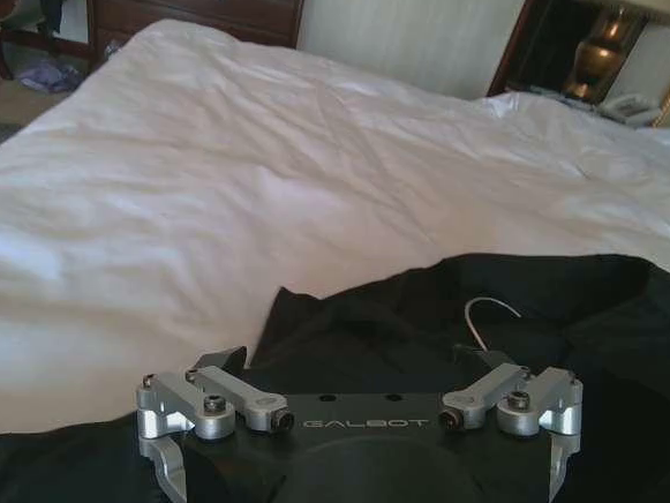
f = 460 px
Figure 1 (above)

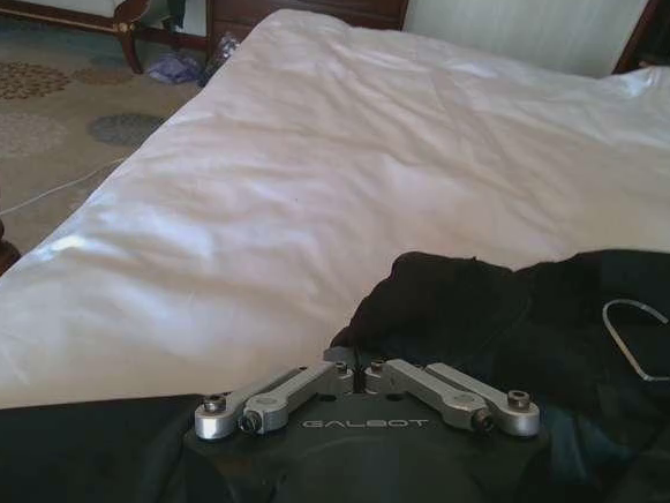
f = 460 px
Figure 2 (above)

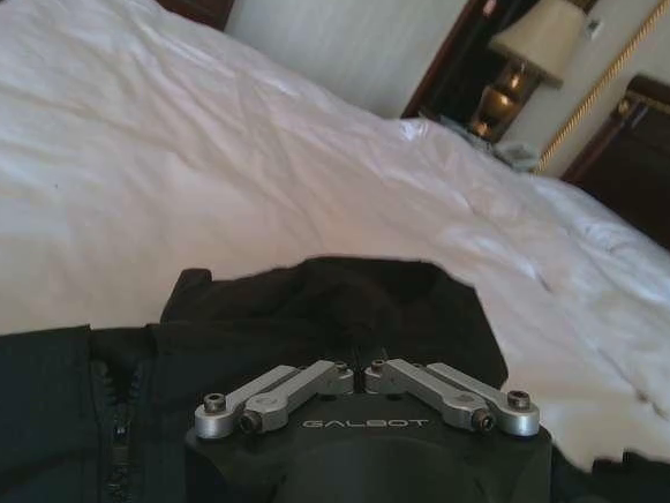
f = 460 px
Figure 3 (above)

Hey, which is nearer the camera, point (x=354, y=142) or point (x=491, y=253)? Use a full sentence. Comparing how far point (x=354, y=142) and point (x=491, y=253) are from the camera, the nearer is point (x=491, y=253).
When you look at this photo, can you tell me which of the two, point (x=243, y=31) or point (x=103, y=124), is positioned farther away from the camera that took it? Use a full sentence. Seen from the camera, of point (x=243, y=31) and point (x=103, y=124) the further one is point (x=243, y=31).
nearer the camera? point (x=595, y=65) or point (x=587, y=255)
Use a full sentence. In the depth comparison of point (x=595, y=65) and point (x=587, y=255), the closer one is point (x=587, y=255).
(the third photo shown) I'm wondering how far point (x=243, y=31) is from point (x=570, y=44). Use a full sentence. Point (x=570, y=44) and point (x=243, y=31) are 2029 mm apart.
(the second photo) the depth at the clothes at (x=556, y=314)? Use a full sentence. As far as I can tell, the clothes at (x=556, y=314) are 389 mm from the camera.
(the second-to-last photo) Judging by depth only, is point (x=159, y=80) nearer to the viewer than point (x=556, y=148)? no
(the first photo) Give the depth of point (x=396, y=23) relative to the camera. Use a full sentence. Looking through the camera, point (x=396, y=23) is about 3162 mm away.
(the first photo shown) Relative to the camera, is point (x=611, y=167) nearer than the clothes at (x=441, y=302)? no
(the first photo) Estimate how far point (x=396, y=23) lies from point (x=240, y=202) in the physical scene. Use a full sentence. Between point (x=240, y=202) and point (x=396, y=23), the distance is 3119 mm.
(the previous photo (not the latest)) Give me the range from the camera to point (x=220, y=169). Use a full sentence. The depth at point (x=220, y=169) is 495 mm.
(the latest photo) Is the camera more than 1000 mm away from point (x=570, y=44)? yes
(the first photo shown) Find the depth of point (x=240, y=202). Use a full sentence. As far as I can tell, point (x=240, y=202) is 500 mm from the camera.
